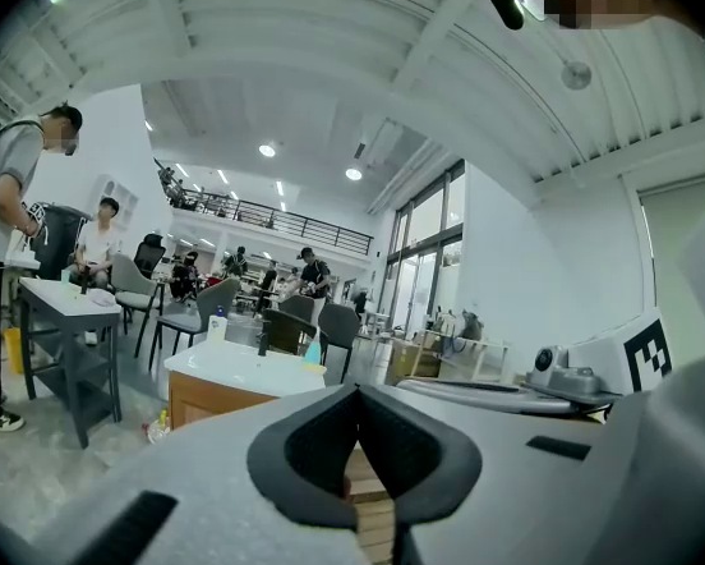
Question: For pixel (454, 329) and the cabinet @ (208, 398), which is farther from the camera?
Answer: pixel (454, 329)

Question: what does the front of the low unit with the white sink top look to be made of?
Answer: wood, or a wood-look panel

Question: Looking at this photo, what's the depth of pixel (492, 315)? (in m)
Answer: 2.09

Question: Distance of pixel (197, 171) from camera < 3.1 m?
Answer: No

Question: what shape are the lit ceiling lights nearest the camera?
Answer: They look round.

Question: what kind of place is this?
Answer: a large indoor workspace with a mezzanine

